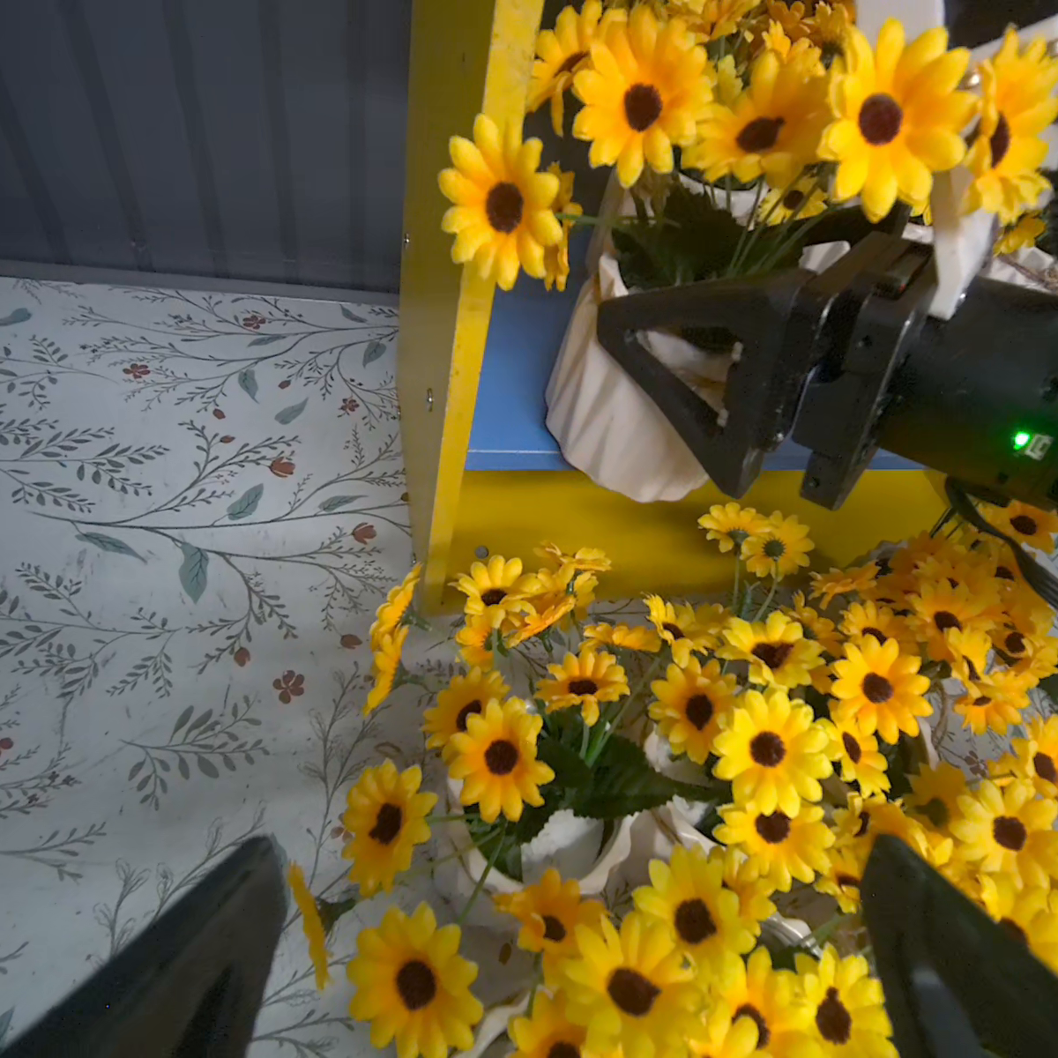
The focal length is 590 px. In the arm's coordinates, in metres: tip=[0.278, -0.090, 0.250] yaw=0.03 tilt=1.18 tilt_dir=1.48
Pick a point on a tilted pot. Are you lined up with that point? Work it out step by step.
Tilted pot: at (602, 432)
Where the gripper would land if lowered vertically: (434, 989)
Error right in the picture ≈ 0.032 m
Error up in the picture ≈ 0.173 m
Picture right, in the arm's axes = (cos(yaw), sin(yaw)) = (cos(0.03), sin(0.03)) = (1.000, 0.030)
Picture up, in the arm's axes = (-sin(yaw), cos(yaw)) = (-0.030, 1.000)
Move = error right × picture right + error up × picture up = 0.032 × (1.000, 0.030) + 0.173 × (-0.030, 1.000) = (0.027, 0.174) m
Goal = tip + move = (0.278, -0.090) + (0.027, 0.174) = (0.305, 0.084) m
Distance to move = √(0.027² + 0.174²) = 0.176 m
Lined up (within 0.02 m)? 0.176 ≥ 0.02, so no
